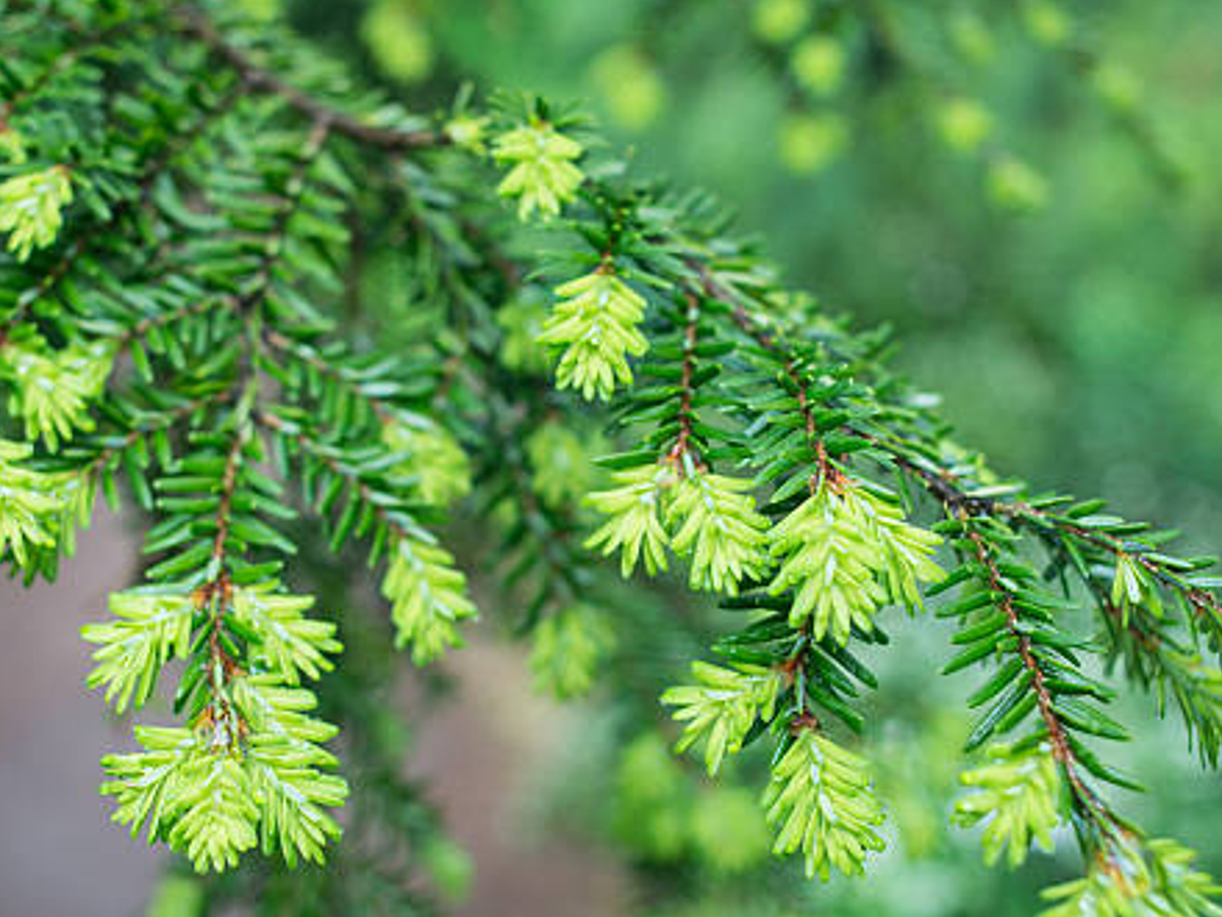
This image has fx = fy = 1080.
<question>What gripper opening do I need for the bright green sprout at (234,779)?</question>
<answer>Approximately 40 mm.</answer>
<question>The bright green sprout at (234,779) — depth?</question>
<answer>Approximately 181 mm.</answer>
